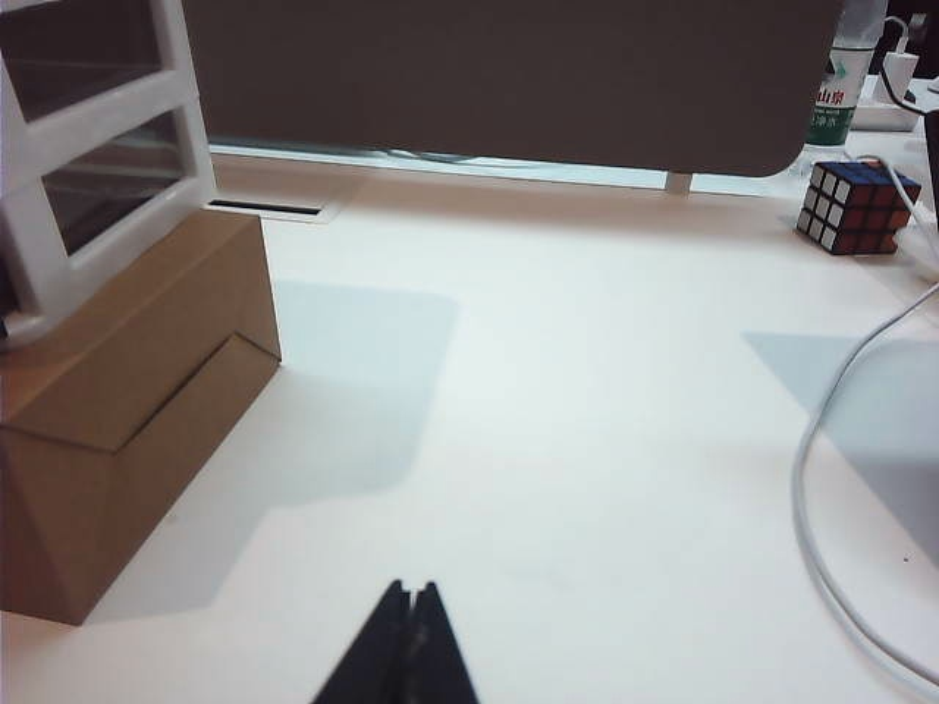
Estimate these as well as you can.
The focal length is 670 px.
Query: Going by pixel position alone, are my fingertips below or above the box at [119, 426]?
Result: below
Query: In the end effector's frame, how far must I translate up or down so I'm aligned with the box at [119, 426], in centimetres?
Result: down by 7.1
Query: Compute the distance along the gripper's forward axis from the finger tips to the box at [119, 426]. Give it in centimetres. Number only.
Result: 13.1
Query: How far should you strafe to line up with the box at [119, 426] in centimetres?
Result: left by 12.6
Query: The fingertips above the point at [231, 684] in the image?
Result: yes
